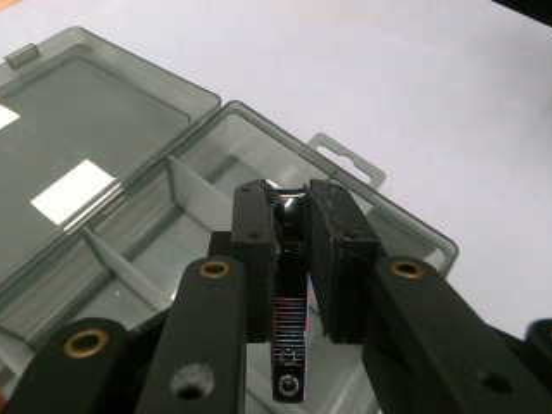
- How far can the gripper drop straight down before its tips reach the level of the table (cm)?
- 8.8 cm
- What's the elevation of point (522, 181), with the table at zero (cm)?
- 0.0 cm
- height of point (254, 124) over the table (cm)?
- 3.7 cm
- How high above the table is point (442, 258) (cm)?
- 3.8 cm
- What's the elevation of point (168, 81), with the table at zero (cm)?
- 2.4 cm
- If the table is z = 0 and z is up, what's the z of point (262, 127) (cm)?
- 3.8 cm
